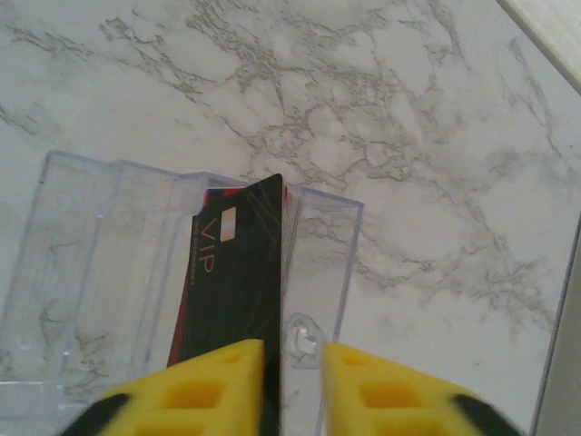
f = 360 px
The distance between the lens and the spot at pixel 159,205 is 7.1 inches.
In this image, the depth of the spot at pixel 240,198 is roughly 4.9 inches.
A straight line from the spot at pixel 431,294 to the spot at pixel 2,281 would be 10.3 inches long.
In the real scene, the spot at pixel 556,169 and the spot at pixel 240,198 are separated by 14.3 inches, point to point.
